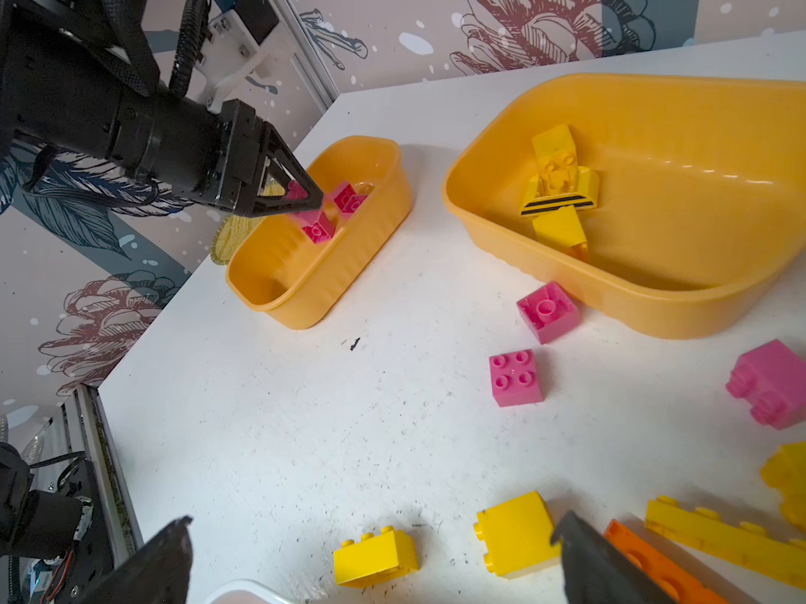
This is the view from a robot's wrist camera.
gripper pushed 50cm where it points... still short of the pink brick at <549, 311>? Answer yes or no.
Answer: no
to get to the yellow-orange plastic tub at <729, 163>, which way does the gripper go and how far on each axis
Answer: It needs 26cm right, 6cm up and 23cm forward.
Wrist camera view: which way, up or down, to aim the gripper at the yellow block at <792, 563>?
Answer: Down, in the camera frame.
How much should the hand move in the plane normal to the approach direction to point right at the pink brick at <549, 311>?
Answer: It's 14cm right and 3cm down in the gripper's frame.
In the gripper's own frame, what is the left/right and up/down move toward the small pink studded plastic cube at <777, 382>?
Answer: Move the gripper 20cm right and 2cm down.
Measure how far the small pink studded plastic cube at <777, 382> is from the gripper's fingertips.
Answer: Something like 22cm.
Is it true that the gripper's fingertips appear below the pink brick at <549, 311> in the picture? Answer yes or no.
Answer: Yes.
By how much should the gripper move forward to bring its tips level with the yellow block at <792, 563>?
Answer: Approx. 3cm.
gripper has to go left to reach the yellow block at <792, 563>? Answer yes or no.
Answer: no
